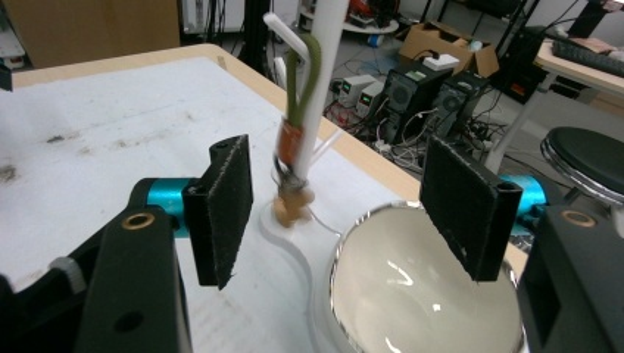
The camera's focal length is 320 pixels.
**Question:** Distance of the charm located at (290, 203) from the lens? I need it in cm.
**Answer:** 30.0 centimetres

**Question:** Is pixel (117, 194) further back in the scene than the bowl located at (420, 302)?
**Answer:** Yes

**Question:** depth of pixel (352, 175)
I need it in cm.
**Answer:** 42.1 centimetres

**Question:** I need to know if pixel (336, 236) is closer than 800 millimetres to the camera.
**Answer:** Yes

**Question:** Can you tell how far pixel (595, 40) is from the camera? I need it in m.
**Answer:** 1.272 metres

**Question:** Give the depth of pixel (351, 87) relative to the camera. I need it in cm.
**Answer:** 177.9 centimetres

